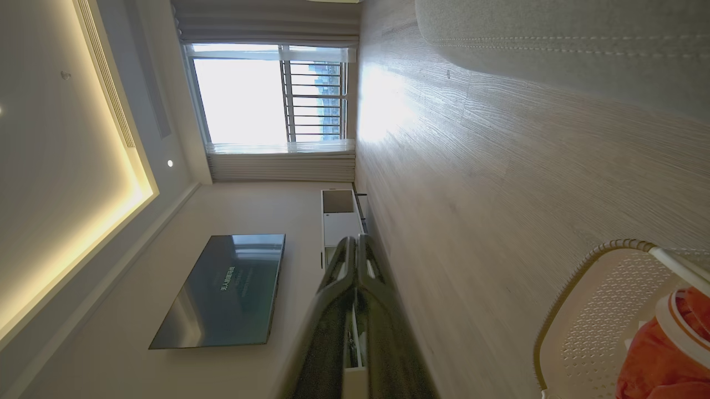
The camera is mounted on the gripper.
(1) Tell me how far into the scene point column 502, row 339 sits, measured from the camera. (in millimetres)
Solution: around 761 millimetres
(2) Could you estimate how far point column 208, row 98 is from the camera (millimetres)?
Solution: around 3344 millimetres
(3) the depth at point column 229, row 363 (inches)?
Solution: around 62.9 inches
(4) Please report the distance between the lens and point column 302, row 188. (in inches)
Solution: around 139.9 inches
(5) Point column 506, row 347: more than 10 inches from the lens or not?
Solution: yes
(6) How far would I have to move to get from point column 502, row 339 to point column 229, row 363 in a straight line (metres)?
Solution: around 1.527 metres
